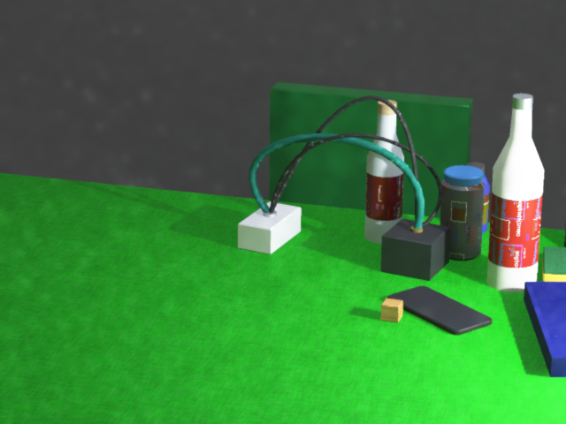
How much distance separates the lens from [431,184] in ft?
15.733

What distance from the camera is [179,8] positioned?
695.1 centimetres

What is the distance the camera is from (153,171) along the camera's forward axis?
5.191 m

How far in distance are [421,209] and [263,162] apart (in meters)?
2.485

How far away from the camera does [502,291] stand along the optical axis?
276.2 cm

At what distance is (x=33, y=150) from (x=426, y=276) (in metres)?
2.750

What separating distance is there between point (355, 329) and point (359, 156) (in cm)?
222.2

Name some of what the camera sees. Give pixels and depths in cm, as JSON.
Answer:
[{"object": "block", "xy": [392, 310], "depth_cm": 264.3}, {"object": "bottle", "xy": [516, 205], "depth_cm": 270.8}]

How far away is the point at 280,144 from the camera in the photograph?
2880mm

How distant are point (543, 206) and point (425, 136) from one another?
438 mm

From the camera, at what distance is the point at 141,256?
9.439ft

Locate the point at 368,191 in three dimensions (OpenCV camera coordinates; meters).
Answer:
(0.138, -0.034, 2.926)

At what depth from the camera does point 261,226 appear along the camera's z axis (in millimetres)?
2883

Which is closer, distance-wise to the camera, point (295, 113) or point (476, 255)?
point (476, 255)

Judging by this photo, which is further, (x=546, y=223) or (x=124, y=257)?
(x=546, y=223)

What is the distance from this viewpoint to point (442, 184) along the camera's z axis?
9.357 ft

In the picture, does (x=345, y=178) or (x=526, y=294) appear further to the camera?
(x=345, y=178)

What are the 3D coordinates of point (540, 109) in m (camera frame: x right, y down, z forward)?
(0.826, -0.330, 5.794)
